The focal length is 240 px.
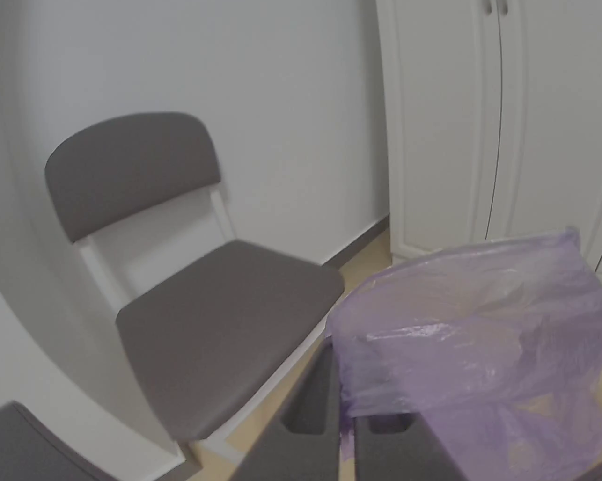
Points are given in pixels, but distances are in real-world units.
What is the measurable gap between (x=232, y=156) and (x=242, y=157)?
33 millimetres

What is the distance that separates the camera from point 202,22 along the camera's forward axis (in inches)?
18.45

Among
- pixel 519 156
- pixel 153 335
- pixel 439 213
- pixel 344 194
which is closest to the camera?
pixel 153 335

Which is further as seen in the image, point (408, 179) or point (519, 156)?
point (408, 179)

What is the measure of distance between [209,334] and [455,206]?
0.811m

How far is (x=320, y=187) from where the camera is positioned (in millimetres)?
945

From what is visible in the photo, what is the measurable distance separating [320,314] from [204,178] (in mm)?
424

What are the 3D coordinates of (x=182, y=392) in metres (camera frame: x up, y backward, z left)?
(-0.209, -0.295, 0.167)

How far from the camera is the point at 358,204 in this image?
3.763ft

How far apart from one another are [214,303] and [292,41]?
2.642ft

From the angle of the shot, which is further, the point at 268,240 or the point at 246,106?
the point at 268,240

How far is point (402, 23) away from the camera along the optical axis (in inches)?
21.12

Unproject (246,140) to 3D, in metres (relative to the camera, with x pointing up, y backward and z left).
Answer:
(0.293, -0.681, 0.167)

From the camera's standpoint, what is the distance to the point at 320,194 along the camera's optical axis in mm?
956

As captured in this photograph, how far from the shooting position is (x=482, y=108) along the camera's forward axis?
50.7cm

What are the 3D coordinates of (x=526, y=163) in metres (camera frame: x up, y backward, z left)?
(0.207, -0.480, -0.638)

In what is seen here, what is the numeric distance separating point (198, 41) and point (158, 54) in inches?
4.31

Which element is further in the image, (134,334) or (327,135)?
(327,135)

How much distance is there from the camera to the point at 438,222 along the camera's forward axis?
31.87 inches

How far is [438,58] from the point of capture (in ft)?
1.719

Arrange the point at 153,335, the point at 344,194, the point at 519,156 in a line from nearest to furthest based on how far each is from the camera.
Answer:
the point at 153,335 → the point at 519,156 → the point at 344,194

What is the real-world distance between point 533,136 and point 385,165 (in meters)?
0.806

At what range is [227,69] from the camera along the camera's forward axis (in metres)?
0.565
